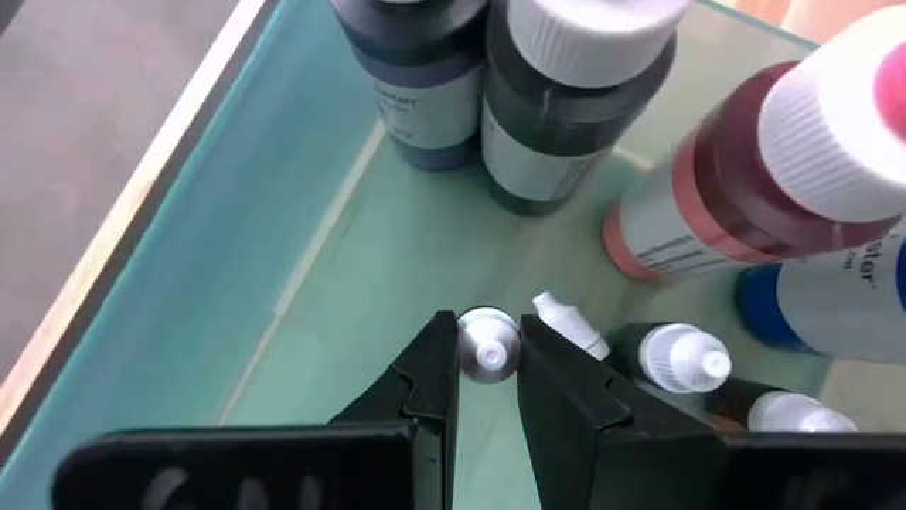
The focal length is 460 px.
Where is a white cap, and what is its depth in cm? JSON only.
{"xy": [831, 119], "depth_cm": 6.1}
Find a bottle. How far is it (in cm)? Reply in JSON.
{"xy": [779, 186], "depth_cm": 7.3}
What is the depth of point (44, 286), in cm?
103.4
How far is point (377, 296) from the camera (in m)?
0.158
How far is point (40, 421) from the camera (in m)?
0.157
